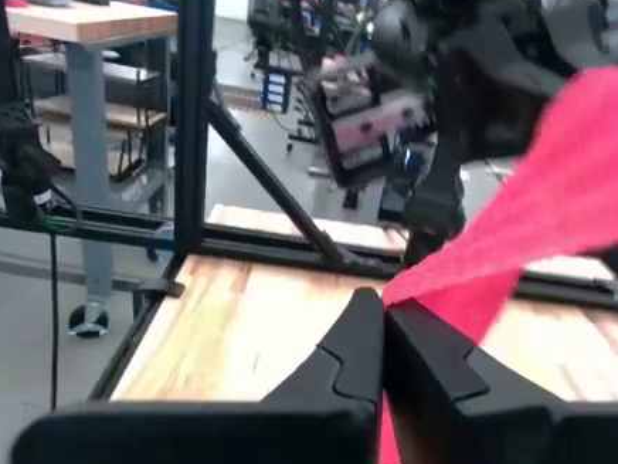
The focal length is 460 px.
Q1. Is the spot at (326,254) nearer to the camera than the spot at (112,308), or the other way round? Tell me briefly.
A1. Looks like the spot at (326,254).

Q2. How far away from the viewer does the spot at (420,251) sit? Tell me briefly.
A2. It's 0.703 m away.

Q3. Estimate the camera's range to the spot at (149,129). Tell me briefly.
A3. The spot at (149,129) sits about 1.751 m away.

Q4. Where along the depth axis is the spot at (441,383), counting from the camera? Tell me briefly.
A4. About 0.062 m.

